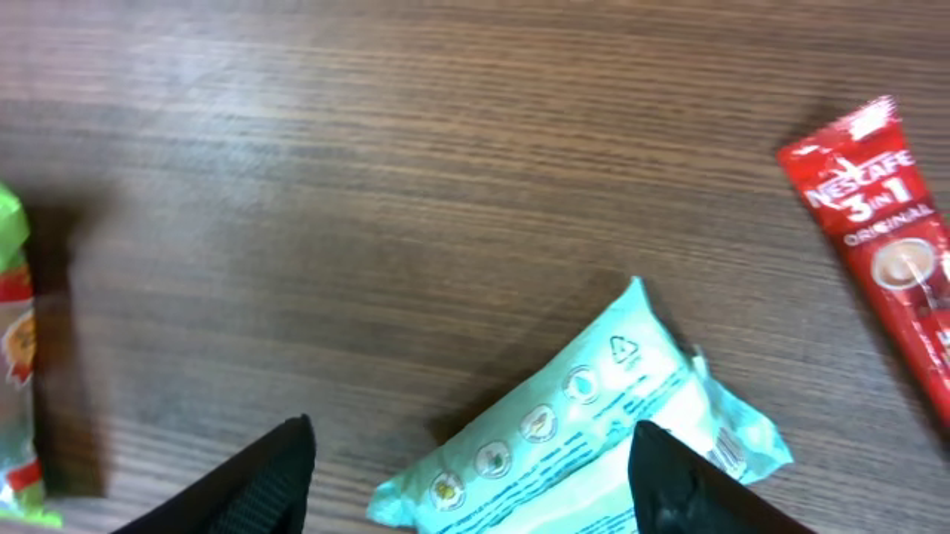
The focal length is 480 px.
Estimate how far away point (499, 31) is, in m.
0.182
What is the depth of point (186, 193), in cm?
19.9
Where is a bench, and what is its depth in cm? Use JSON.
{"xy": [371, 149], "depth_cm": 19.0}
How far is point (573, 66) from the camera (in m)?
0.179
